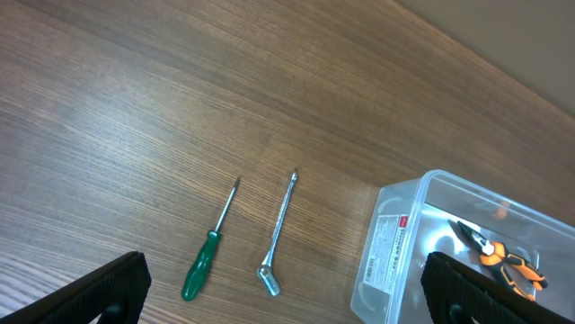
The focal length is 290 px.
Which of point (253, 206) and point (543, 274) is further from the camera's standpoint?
point (543, 274)

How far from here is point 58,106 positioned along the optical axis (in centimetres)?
30.5

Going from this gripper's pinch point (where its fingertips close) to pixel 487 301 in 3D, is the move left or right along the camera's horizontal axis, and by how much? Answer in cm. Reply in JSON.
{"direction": "right", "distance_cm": 4.7}

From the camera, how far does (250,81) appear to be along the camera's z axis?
0.36 metres

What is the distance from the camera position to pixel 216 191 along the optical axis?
0.33m

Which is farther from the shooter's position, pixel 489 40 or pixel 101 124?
pixel 489 40

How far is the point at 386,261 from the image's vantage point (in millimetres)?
301

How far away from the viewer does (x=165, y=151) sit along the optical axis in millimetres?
326

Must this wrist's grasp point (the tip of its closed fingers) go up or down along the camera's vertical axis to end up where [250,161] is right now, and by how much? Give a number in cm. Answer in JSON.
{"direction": "up", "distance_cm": 3.5}

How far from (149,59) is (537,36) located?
525mm

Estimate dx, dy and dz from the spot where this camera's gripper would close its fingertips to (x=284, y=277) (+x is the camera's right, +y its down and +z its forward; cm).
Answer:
(-0.3, 9.9, 24.3)

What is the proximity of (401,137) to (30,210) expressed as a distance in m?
0.44

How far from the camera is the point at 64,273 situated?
28.4cm

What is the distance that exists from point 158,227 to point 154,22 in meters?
0.24

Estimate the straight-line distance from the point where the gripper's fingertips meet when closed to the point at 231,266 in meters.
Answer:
0.25

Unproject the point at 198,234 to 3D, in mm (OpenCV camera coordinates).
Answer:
(-99, 79, 322)

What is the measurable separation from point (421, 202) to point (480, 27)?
0.33 m

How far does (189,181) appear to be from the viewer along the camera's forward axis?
1.075ft

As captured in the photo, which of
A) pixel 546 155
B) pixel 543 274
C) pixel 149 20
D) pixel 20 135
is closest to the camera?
pixel 20 135

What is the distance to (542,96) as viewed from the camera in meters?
0.50

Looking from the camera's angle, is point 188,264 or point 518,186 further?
point 518,186

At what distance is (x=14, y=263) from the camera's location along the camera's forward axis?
275mm

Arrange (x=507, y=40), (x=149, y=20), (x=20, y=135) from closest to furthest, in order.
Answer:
(x=20, y=135), (x=149, y=20), (x=507, y=40)

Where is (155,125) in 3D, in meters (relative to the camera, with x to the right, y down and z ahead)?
(-0.149, -0.042, 0.328)

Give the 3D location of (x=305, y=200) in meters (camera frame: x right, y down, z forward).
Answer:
(0.021, 0.046, 0.360)

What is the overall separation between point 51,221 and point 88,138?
90 millimetres

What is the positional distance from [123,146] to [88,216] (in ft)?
0.26
